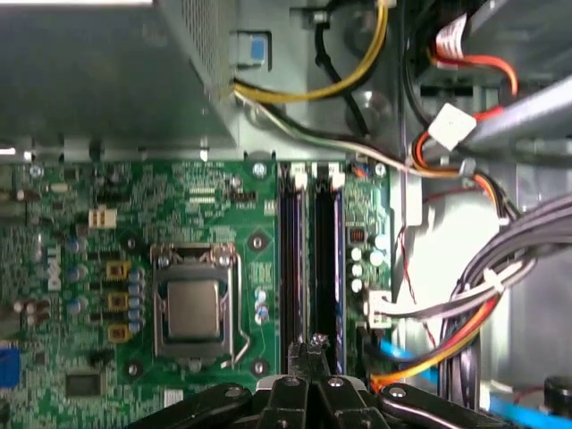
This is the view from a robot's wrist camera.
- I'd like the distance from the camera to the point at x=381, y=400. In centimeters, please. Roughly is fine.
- Approximately 9 cm.
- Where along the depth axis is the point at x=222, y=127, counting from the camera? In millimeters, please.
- Its depth is about 172 mm.
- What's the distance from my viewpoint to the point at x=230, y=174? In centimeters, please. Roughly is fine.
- It's 21 cm away.
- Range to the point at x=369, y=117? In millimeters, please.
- It's about 225 mm away.
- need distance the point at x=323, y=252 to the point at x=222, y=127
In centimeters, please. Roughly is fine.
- 9 cm or so.
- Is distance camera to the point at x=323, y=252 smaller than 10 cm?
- No.
